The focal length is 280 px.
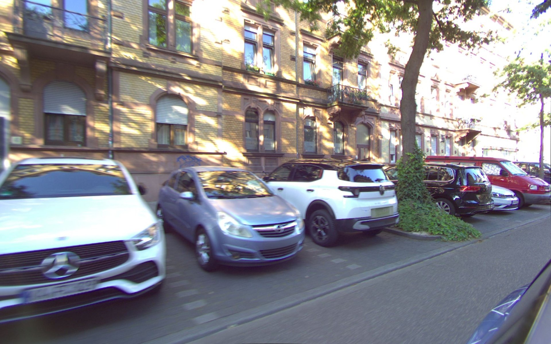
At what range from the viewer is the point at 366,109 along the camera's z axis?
1710 centimetres

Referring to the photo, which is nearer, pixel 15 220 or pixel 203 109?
pixel 15 220

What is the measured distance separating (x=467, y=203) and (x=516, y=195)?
10.7 feet

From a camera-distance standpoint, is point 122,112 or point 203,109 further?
point 203,109

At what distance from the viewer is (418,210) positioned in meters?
6.94

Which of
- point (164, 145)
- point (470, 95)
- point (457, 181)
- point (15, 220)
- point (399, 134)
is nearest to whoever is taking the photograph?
point (15, 220)

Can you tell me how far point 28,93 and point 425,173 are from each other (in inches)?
452

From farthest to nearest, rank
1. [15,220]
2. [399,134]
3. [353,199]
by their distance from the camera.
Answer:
[399,134] → [353,199] → [15,220]

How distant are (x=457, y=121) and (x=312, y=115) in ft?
53.3

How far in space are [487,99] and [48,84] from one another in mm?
33910

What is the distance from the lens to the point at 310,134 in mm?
19812

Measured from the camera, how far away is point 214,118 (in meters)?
11.6

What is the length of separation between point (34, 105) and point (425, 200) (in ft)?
37.7

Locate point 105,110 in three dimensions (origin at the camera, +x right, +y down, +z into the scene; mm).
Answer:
(-5598, -1881, 9605)

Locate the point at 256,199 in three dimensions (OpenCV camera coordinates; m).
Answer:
(-0.24, 0.47, 4.59)

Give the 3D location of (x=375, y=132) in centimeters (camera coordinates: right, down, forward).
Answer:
(647, -220, 1781)

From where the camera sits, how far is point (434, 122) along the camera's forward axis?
22.0 meters

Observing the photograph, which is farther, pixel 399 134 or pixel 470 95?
pixel 470 95

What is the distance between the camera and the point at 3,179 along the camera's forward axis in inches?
132

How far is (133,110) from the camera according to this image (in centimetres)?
994

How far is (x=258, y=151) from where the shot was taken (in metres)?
12.6

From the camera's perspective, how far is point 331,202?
5298mm

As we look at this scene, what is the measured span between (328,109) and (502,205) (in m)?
8.66
